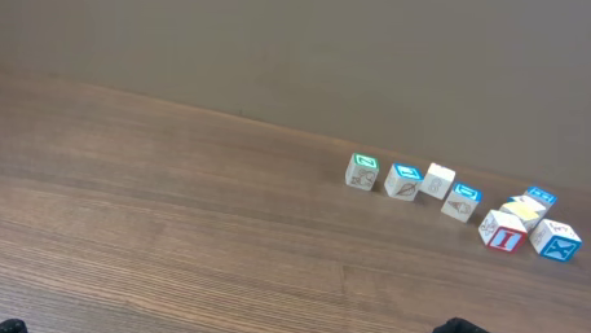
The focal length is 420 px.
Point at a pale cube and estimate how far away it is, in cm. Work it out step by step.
Pixel: (402, 183)
Edge pixels: (396, 197), (410, 165)
Size in the image = √((410 - 396)² + (197 - 165)²) = 35 px
True size ≈ 4.2 cm
Depth = focal length × true size / size in the image = 420 × 4.2 / 35 = 50.4 cm
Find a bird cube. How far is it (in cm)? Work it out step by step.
Pixel: (555, 239)
Edge pixels: (550, 258), (560, 224)
Size in the image = √((560 - 550)² + (258 - 224)²) = 35 px
True size ≈ 3.9 cm
Depth = focal length × true size / size in the image = 420 × 3.9 / 35 = 46.8 cm
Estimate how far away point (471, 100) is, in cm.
56.9
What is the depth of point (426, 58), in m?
0.55
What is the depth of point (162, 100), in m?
0.61
